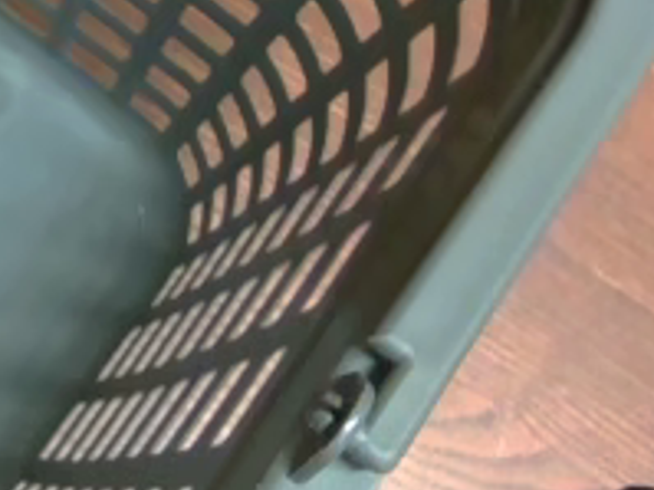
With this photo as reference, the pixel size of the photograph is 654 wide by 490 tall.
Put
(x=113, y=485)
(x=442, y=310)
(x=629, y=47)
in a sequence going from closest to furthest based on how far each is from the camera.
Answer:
(x=442, y=310) < (x=629, y=47) < (x=113, y=485)

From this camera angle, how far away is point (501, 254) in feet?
0.679

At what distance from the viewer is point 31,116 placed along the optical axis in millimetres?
445

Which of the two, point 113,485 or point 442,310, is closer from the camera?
point 442,310

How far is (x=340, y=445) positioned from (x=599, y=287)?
39.3cm

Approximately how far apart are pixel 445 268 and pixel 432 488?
31.7cm

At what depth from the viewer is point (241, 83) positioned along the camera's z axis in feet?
1.294

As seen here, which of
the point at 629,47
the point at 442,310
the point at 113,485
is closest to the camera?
the point at 442,310

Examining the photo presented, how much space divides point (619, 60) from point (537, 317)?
0.323 metres

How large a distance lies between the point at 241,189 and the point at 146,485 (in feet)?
0.582

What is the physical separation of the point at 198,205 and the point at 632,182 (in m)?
0.246

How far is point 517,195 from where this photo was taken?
0.694ft

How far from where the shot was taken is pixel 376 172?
0.285 m

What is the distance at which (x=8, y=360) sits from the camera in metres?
0.416

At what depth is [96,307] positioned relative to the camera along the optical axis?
1.420ft

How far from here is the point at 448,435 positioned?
0.509 meters

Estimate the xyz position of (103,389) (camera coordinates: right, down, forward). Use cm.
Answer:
(-8.2, 5.3, 38.9)

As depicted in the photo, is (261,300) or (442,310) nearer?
(442,310)

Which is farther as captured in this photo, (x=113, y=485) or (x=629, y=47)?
(x=113, y=485)

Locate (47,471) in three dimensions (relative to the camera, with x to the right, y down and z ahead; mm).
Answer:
(-96, 79, 364)

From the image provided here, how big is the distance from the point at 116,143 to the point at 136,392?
0.485 feet

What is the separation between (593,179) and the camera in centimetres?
57.7

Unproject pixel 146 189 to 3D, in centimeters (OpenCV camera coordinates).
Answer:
(-7.8, -2.4, 45.3)
